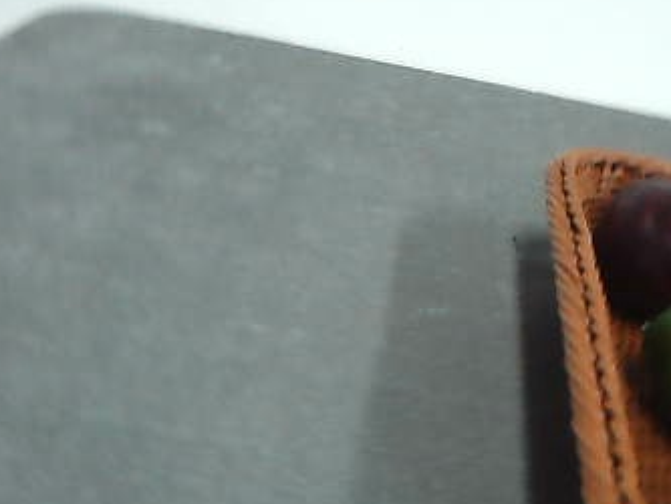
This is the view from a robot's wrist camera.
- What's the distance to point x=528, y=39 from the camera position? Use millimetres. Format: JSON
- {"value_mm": 702}
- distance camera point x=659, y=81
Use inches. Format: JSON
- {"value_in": 28}
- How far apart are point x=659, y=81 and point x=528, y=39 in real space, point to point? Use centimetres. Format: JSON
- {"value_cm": 11}
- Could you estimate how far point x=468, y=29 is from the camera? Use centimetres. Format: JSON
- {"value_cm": 70}
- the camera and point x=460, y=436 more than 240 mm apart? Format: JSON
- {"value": true}
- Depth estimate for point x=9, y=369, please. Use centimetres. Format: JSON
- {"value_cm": 33}
